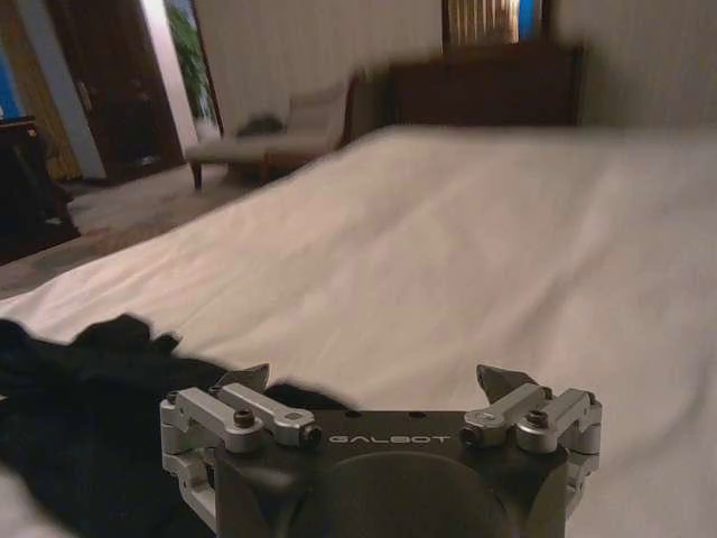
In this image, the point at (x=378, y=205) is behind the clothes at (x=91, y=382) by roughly 48 centimetres.
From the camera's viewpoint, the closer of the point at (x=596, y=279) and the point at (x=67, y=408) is the point at (x=67, y=408).
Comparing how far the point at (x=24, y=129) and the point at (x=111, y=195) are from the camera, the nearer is the point at (x=24, y=129).
